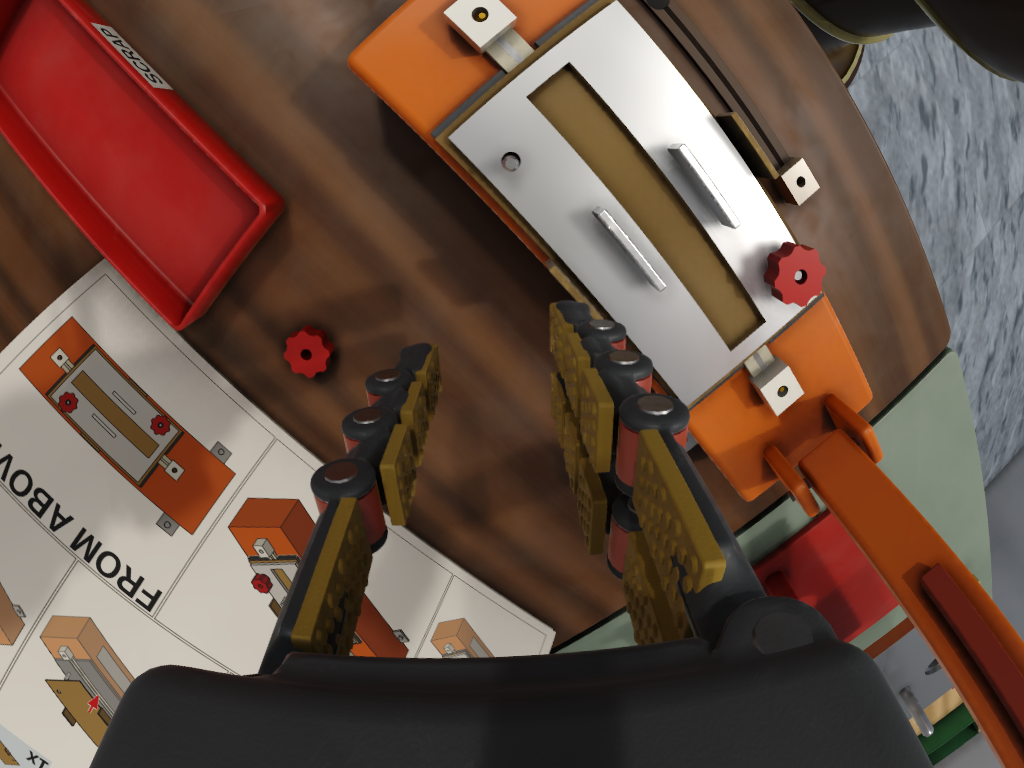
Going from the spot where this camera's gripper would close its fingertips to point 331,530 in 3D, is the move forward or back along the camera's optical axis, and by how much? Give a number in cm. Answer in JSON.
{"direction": "back", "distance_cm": 7.6}

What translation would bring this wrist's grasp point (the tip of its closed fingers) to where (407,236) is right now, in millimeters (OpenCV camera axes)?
(-49, -77, 89)

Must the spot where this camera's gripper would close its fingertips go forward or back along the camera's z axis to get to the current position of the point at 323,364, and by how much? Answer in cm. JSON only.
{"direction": "forward", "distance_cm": 10.0}

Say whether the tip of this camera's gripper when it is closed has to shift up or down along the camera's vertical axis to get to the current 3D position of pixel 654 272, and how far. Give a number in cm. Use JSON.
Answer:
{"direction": "up", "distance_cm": 4.4}

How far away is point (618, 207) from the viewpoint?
193 mm

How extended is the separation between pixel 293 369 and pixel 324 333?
0.088ft

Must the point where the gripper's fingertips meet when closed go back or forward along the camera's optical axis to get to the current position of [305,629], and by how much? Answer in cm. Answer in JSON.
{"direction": "back", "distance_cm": 9.8}

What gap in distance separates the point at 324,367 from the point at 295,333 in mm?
25

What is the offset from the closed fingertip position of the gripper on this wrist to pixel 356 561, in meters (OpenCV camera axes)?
(-0.026, 0.035, -0.071)

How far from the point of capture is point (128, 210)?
23.3 cm

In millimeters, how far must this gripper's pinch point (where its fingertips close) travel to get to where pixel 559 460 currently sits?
161

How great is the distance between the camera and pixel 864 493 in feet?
0.647

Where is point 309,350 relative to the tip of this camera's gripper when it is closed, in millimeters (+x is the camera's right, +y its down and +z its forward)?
(-109, -20, 109)

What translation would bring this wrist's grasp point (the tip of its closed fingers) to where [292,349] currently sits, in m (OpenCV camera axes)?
(-0.114, -0.020, 0.096)

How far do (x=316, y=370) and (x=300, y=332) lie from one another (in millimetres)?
23

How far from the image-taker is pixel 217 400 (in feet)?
0.894

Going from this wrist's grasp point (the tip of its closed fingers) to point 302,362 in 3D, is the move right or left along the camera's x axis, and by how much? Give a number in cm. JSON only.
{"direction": "left", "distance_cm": 10.9}

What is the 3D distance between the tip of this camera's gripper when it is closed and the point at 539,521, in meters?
0.194

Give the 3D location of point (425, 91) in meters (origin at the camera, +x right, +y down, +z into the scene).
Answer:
(-0.034, -0.114, 0.179)

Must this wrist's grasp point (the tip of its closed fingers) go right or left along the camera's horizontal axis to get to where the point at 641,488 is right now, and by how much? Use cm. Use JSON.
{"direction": "right", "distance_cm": 3.0}
